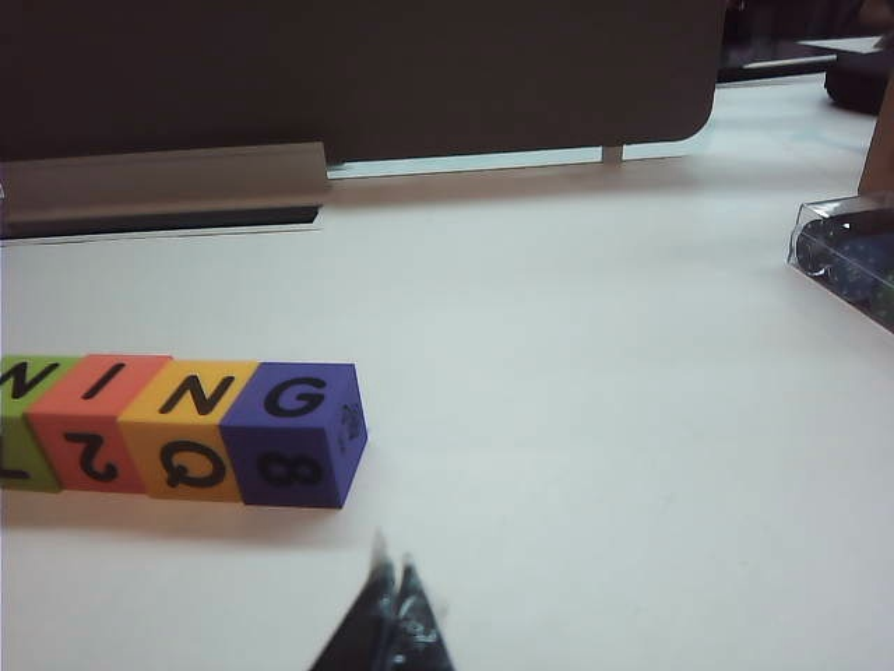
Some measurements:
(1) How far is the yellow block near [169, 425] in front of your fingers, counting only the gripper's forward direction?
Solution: Still 16.5cm.
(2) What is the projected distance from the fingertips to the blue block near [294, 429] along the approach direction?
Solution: 15.8cm in the pointing direction.
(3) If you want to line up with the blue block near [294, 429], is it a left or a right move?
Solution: Left, judging by the image.
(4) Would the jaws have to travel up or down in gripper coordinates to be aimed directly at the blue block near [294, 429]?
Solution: Shift down.
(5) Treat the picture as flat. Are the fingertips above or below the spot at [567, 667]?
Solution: In the picture, the fingertips are above the spot at [567, 667].
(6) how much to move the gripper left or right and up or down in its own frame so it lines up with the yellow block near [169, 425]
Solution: Move 12.7cm left and 10.9cm down.
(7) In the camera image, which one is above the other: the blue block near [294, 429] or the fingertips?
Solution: The blue block near [294, 429] appears above the fingertips in the camera image.
